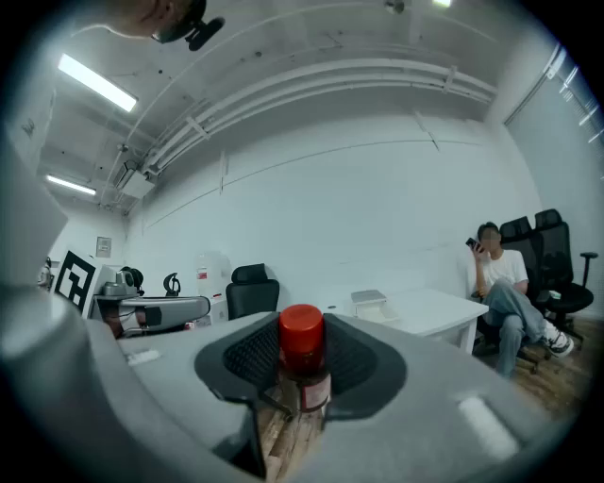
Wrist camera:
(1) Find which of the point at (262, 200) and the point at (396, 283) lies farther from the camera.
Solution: the point at (262, 200)
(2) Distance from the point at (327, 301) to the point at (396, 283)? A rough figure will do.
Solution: around 23 inches
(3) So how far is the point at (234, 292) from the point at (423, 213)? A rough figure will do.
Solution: around 71 inches
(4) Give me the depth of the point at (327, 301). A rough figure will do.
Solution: around 44 inches
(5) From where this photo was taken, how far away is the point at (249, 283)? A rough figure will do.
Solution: around 46 inches
